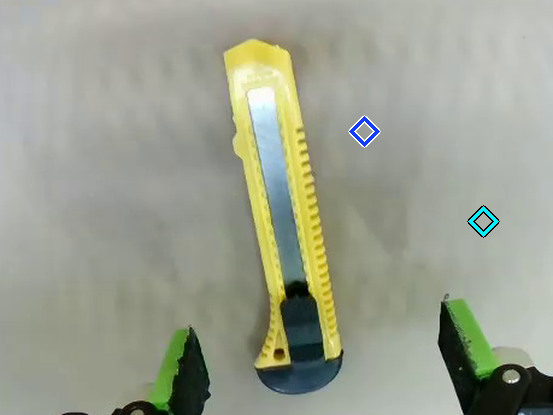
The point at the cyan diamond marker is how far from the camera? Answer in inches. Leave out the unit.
6
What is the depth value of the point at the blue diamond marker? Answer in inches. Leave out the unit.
6
